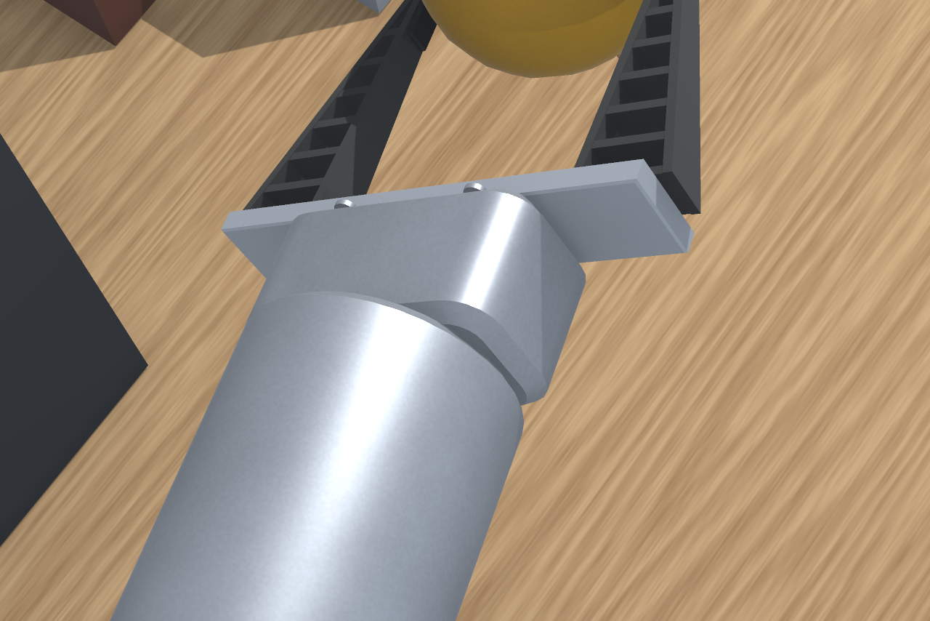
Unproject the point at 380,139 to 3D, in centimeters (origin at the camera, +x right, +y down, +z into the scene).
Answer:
(-2.0, -3.9, 46.1)

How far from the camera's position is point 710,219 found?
1.546 meters

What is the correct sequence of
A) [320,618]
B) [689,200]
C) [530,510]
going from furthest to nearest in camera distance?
1. [530,510]
2. [689,200]
3. [320,618]

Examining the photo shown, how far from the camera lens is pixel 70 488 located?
150.4cm

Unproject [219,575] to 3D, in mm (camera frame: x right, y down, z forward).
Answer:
(-43, 46, 347)

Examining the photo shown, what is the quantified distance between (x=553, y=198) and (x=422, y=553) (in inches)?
3.09

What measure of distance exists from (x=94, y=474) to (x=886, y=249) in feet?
2.055

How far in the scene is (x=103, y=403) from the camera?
4.933 ft

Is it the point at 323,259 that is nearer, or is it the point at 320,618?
the point at 320,618

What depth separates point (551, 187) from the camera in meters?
0.394

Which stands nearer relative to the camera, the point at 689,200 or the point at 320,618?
the point at 320,618

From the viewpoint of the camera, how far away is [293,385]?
368 millimetres

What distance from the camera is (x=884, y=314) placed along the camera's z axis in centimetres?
150.4

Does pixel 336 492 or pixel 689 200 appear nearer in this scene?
pixel 336 492

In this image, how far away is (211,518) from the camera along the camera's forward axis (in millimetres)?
355

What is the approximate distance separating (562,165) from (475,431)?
1.209m

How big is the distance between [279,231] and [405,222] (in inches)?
1.82

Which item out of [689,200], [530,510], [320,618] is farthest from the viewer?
[530,510]

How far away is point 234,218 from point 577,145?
114.9cm

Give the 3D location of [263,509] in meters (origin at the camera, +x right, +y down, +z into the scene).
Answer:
(-0.036, 0.035, 0.353)

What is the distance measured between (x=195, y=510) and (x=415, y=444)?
4.2cm

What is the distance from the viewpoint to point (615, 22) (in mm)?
443

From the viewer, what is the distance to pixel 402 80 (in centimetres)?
46.9
